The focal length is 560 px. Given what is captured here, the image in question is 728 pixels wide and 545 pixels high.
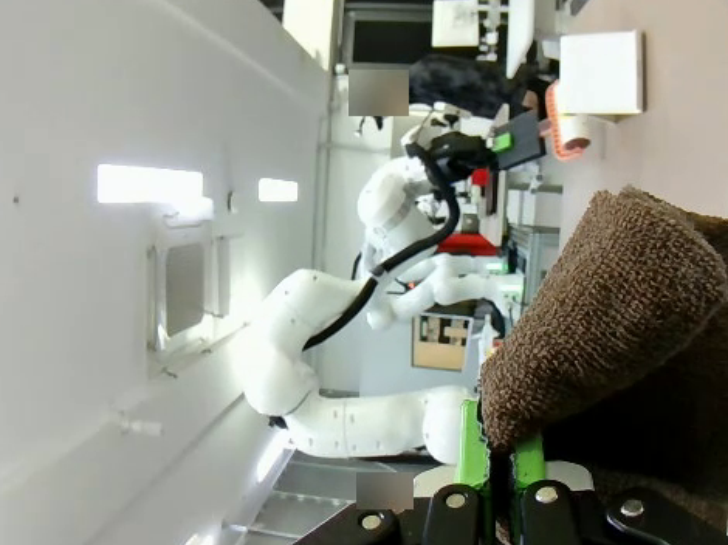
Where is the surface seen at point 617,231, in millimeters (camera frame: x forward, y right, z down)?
(104, 50, -8)

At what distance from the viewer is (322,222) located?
20.242 ft

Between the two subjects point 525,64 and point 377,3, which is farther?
point 377,3

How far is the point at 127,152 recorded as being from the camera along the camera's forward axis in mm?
2585

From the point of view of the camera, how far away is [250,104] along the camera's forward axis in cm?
412.5

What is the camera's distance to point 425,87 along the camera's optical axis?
2.585 metres

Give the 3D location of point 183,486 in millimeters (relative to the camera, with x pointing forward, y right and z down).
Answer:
(3213, -1123, 1321)

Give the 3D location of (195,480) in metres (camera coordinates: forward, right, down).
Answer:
(3.373, -1.089, 1.337)

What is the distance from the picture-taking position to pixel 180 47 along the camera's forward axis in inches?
117.84

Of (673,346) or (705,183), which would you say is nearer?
(673,346)

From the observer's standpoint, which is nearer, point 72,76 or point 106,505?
point 72,76

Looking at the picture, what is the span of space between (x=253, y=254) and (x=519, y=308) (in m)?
2.584

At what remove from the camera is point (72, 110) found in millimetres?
2113

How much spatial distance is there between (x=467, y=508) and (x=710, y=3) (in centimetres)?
51.9

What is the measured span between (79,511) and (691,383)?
8.787 feet

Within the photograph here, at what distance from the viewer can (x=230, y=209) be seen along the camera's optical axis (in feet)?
12.818

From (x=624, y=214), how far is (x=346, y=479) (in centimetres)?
518.3

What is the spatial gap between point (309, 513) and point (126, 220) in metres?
2.939

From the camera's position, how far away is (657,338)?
0.098 metres

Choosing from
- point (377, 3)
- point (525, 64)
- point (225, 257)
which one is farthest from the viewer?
point (377, 3)

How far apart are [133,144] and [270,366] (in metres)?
2.073

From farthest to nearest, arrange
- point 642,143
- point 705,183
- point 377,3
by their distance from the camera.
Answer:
point 377,3 > point 642,143 > point 705,183

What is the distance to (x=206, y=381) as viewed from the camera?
3.602 m
